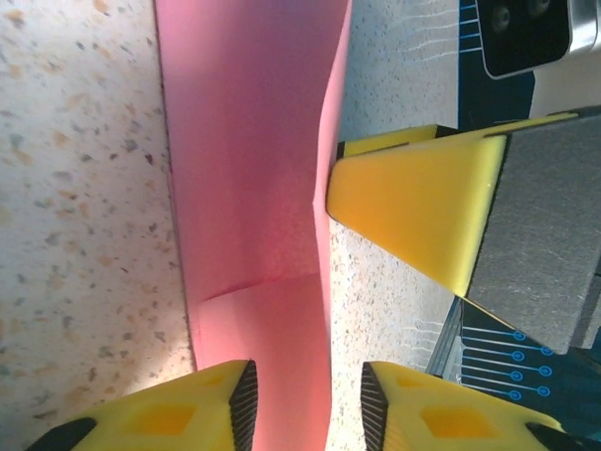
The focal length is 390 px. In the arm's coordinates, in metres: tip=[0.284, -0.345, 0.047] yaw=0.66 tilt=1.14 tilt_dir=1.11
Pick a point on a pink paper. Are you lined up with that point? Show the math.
Pink paper: at (242, 141)
Spot straight below the gripper: (198, 354)
Error right in the image ~ 0.013 m
Error up in the image ~ 0.062 m
Image right, in the arm's axes = (cos(yaw), sin(yaw)) = (cos(0.66), sin(0.66)) = (0.790, 0.613)
Image up, in the arm's axes = (-sin(yaw), cos(yaw)) = (-0.613, 0.790)
Move = error right * image right + error up * image up = 0.013 * (0.790, 0.613) + 0.062 * (-0.613, 0.790) = (-0.028, 0.057) m
Goal = tip + move = (0.284, -0.345) + (-0.028, 0.057) = (0.256, -0.288) m
Distance to move = sqrt((-0.028)**2 + 0.057**2) = 0.064 m
Lined up (within 0.02 m)? 0.064 >= 0.02, so no
